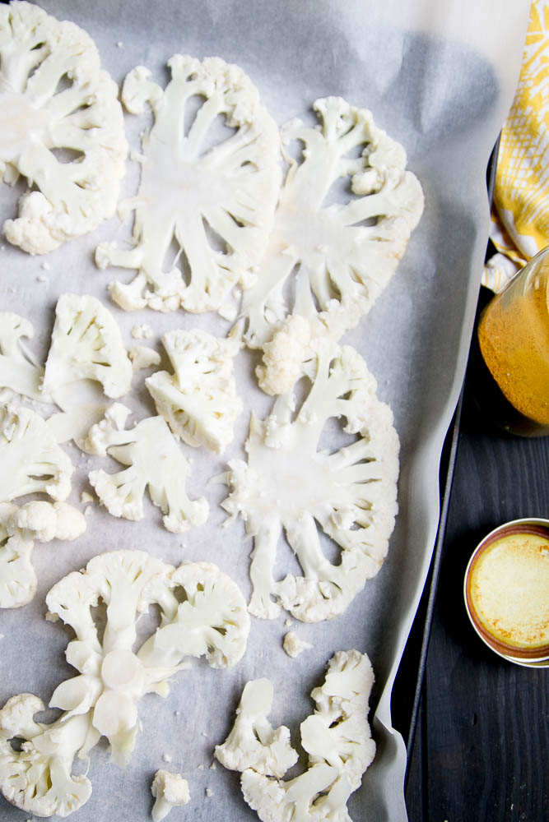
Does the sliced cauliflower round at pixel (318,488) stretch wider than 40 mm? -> yes
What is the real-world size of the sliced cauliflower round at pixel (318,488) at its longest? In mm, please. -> 145
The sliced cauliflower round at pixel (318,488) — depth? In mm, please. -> 595
